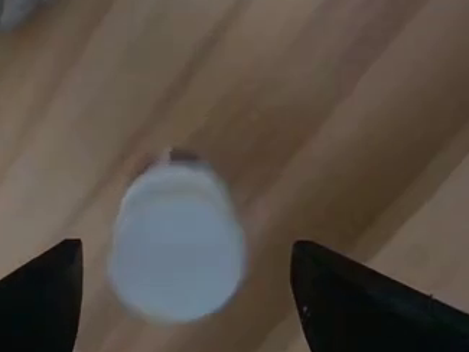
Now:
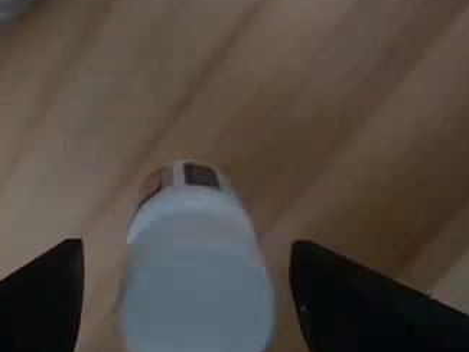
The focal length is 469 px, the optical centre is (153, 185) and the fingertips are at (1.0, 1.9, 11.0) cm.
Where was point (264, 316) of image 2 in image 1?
[233, 273]
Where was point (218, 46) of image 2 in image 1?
[205, 42]
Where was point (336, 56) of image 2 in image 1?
[310, 48]
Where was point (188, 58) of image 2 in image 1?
[177, 53]
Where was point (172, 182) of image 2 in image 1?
[159, 167]
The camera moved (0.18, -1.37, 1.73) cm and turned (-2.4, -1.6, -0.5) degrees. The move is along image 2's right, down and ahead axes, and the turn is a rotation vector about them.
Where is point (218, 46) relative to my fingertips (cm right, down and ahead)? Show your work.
In image 1: (205, 42)
Lens distortion: small
With the camera's turn undone = (205, 42) rotated by (2.4, 1.6, 0.5) degrees = (220, 20)
Disparity in y = 20 - 46 = -26 px
Pixels from centre = 20 - 185 = -165 px
Depth = (focal length * move down - pixels from centre * move ahead) / disparity = (469 * (-1.37) - (-165) * 1.73) / (-26) = (-642.53 - (-285.45)) / (-26) = -357.08 / (-26) = 13.7 cm
Right of the camera = (x - centre x) * depth / focal length = (218 - 153) * 13.7 / 469 = 1.9 cm
Down from the camera = (y - centre y) * depth / focal length = (46 - 185) * 13.7 / 469 = -4.1 cm
Offset = (right, down, depth) - fingertips = (1.9, -4.1, 13.7) - (1.0, 1.9, 11.0) = (0.9, -6.0, 2.7) cm
Would closing now pinch that exact spot? no
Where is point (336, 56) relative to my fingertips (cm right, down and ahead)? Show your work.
In image 1: (310, 48)
Lens distortion: small, but there's too little parallax to triangulate reliably
Depth by eye: about 14.6 cm
Right of the camera = (x - centre x) * depth / focal length = (336 - 153) * 14.6 / 469 = 5.7 cm
Down from the camera = (y - centre y) * depth / focal length = (56 - 185) * 14.6 / 469 = -4.0 cm
Offset = (right, down, depth) - fingertips = (5.7, -4.0, 14.6) - (1.0, 1.9, 11.0) = (4.7, -5.9, 3.6) cm
Would closing now pinch that exact spot? no
